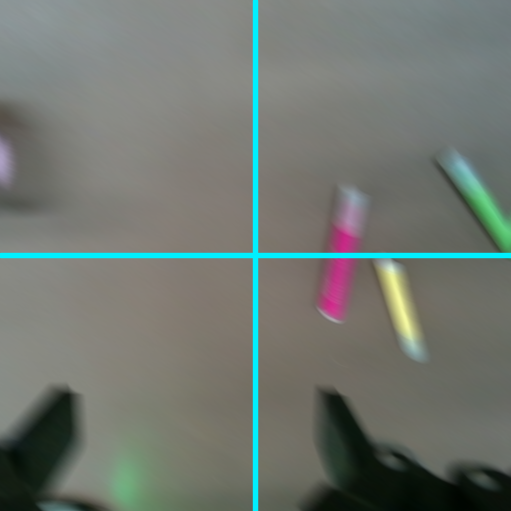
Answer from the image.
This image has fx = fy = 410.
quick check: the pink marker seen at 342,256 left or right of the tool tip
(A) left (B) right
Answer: (B)
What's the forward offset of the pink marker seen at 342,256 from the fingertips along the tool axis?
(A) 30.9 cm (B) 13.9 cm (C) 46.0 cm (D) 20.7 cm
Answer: (D)
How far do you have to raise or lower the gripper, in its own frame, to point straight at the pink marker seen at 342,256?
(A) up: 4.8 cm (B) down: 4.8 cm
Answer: (A)
